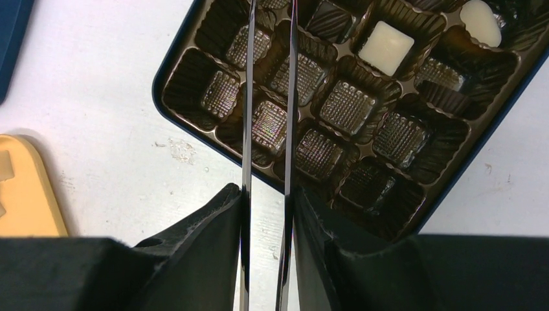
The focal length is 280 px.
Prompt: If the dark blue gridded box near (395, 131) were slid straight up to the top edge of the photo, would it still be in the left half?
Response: no

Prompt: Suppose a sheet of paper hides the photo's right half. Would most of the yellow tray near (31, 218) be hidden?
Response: no

